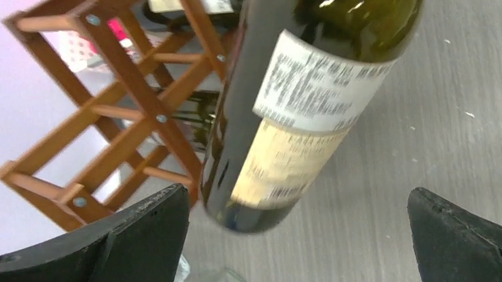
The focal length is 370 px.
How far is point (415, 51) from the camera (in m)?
0.390
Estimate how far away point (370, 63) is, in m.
0.154
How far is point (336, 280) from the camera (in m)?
0.439
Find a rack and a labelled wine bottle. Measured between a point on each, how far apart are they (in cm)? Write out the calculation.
Rack: at (98, 1), depth: about 29.5 cm
Labelled wine bottle: at (334, 2), depth: about 13.6 cm
Difference across the image: about 19.0 cm
Depth difference = 29.5 - 13.6 = 15.9 cm
Straight-line distance = sqrt(difference across the image^2 + depth difference^2) = sqrt(19.0^2 + 15.9^2) = 24.8 cm
